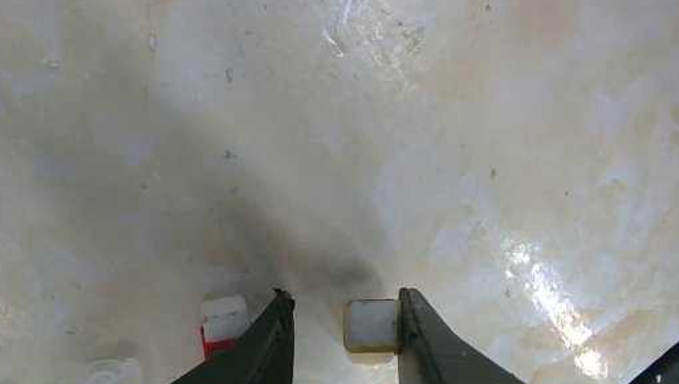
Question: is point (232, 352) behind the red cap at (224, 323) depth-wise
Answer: No.

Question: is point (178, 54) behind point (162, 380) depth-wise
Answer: No.

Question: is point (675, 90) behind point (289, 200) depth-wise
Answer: Yes.

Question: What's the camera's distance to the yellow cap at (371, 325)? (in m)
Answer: ~0.146 m.

